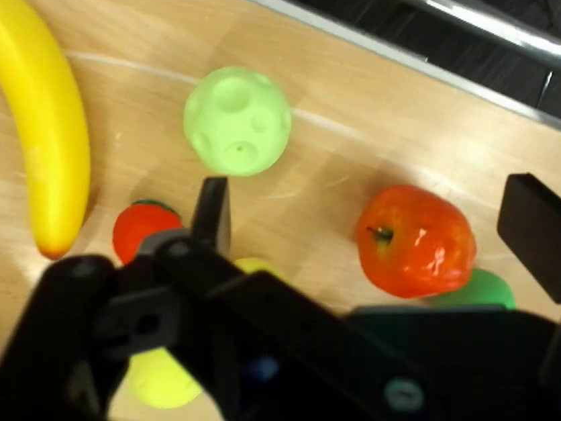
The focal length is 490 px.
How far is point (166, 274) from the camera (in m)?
0.105
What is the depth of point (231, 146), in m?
0.290
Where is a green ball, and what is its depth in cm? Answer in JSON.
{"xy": [237, 116], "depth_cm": 28.3}
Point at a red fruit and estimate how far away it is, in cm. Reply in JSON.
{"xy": [416, 258], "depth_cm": 31.8}
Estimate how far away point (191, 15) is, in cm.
30.7
